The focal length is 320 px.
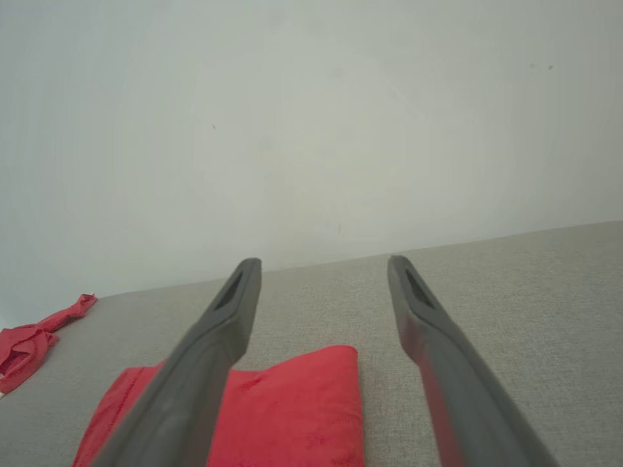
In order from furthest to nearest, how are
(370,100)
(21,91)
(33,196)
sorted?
(33,196) → (21,91) → (370,100)

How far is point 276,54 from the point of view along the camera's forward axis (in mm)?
555

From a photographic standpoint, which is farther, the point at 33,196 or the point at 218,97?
the point at 33,196

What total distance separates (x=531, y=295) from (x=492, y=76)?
0.367m

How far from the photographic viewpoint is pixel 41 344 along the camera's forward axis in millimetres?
471

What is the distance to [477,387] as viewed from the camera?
60 millimetres

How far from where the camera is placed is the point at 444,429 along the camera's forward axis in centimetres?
6.0

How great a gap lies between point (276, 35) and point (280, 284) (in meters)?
0.405

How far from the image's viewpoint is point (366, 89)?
0.537 metres

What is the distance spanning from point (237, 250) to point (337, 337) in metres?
0.450

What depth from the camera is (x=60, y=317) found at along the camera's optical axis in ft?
1.818

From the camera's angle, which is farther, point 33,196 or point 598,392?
point 33,196

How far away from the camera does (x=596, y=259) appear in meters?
0.313

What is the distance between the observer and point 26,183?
0.799 metres

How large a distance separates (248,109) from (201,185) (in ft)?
0.606

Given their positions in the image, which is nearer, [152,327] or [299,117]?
[152,327]

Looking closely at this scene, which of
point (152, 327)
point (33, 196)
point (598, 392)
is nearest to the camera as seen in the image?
point (598, 392)

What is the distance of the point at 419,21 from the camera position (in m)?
0.486

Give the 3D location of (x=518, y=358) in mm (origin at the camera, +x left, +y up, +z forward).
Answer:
(-162, -97, 229)

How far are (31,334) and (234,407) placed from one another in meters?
0.431

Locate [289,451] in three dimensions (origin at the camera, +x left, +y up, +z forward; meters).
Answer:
(0.014, -0.136, 0.190)

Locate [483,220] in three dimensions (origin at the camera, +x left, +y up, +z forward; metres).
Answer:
(-0.312, 0.024, 0.559)

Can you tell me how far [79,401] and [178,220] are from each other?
44.0cm
